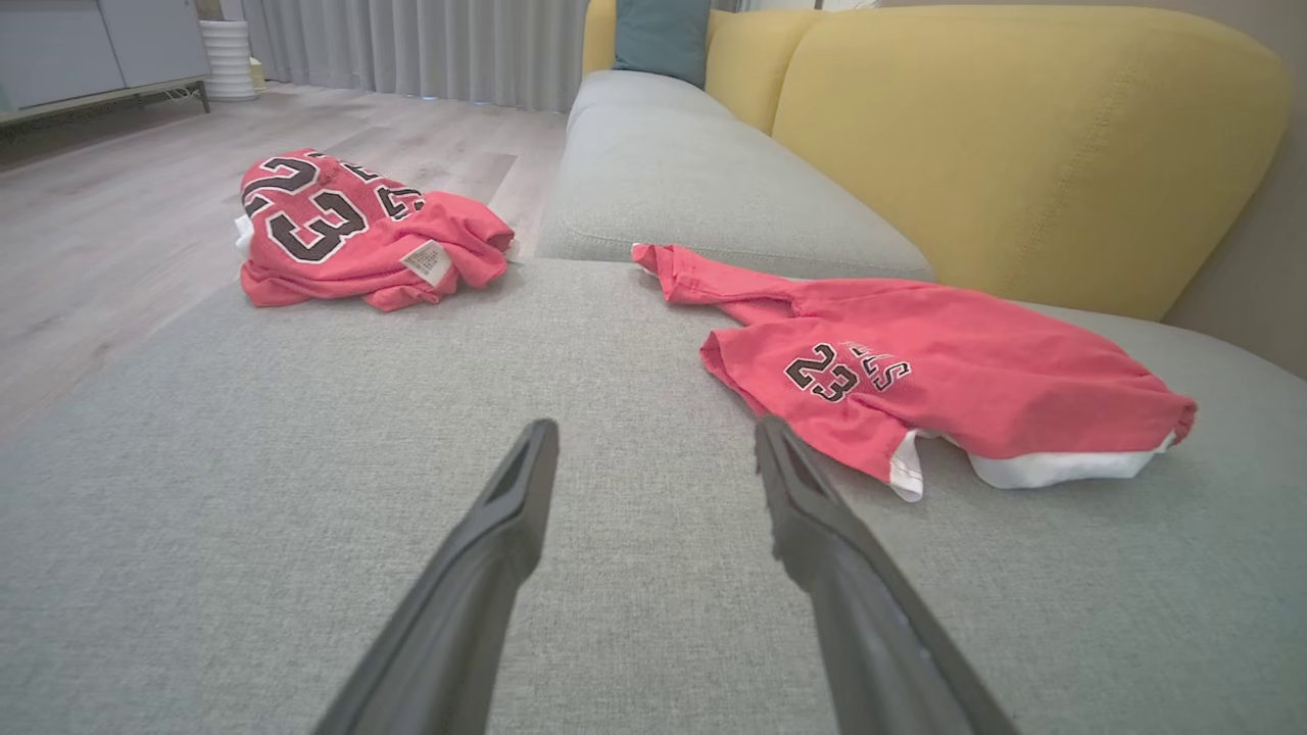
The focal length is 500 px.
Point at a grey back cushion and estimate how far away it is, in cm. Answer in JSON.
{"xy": [660, 42], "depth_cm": 239.4}
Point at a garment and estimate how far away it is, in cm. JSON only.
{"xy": [347, 226], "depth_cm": 37.8}
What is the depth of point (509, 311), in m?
0.350
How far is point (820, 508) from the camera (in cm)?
7.8
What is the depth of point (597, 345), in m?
0.323
